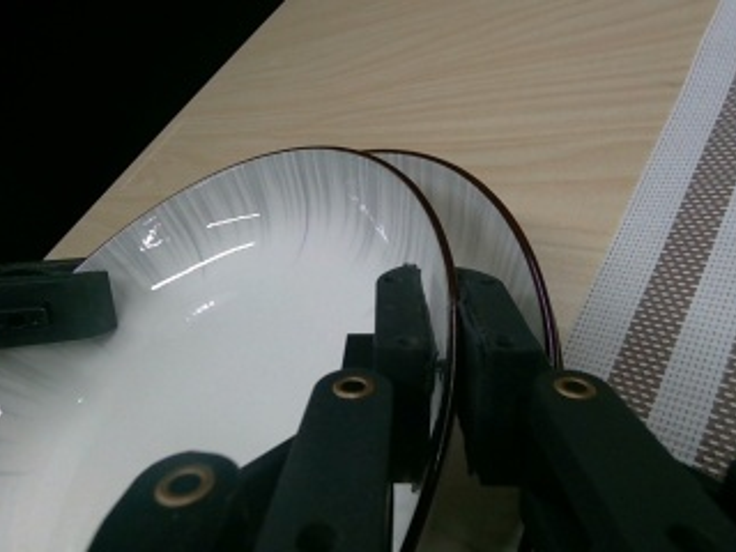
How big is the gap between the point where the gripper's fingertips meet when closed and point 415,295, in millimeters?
21

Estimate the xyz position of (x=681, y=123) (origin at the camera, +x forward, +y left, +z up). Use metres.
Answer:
(0.157, -0.102, 0.050)

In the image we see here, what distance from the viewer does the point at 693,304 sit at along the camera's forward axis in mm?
121

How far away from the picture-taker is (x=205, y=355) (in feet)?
0.625

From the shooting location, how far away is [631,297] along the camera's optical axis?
0.430ft

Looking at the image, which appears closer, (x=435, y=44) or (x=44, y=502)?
(x=44, y=502)

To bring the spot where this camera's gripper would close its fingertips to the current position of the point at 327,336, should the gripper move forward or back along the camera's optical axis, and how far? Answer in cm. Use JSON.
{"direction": "forward", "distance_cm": 5.5}

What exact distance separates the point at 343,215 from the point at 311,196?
0.016 metres

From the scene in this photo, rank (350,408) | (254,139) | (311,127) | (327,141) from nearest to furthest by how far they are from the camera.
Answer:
(350,408) → (327,141) → (311,127) → (254,139)

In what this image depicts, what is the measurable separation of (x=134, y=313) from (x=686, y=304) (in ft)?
0.625

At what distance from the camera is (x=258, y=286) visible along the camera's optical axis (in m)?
0.194

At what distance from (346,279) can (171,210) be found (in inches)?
3.01

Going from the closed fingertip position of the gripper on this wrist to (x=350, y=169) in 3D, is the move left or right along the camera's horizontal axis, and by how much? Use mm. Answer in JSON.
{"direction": "left", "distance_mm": 20}

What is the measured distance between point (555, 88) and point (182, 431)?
0.196m

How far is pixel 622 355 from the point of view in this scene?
0.123m

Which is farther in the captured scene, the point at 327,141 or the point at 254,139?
the point at 254,139

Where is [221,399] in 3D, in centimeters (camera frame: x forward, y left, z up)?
(17.7, 5.1, -4.3)

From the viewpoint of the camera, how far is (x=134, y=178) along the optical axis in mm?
449

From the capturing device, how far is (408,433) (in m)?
0.075

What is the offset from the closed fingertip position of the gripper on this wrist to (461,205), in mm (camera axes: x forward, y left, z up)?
(10, -8, 24)

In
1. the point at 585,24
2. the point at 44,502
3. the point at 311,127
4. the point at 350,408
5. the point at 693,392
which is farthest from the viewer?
the point at 311,127

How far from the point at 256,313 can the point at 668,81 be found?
0.171 metres

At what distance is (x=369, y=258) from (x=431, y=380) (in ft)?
0.301

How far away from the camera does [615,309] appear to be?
0.132 meters

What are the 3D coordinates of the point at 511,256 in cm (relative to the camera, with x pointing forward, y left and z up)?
(9.5, -2.8, 0.4)

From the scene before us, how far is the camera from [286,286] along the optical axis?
0.614 ft
